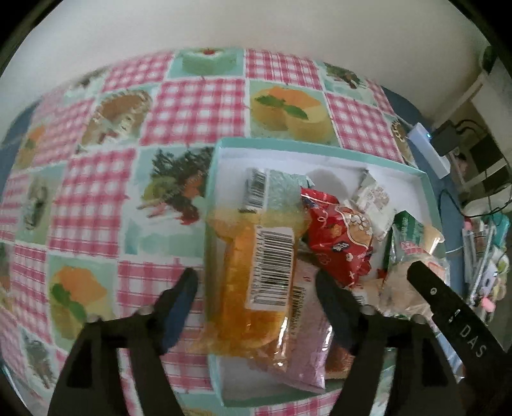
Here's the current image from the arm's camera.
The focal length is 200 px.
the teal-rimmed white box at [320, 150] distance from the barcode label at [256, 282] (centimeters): 15
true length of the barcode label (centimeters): 5
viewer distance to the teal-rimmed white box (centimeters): 18
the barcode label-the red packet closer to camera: barcode label
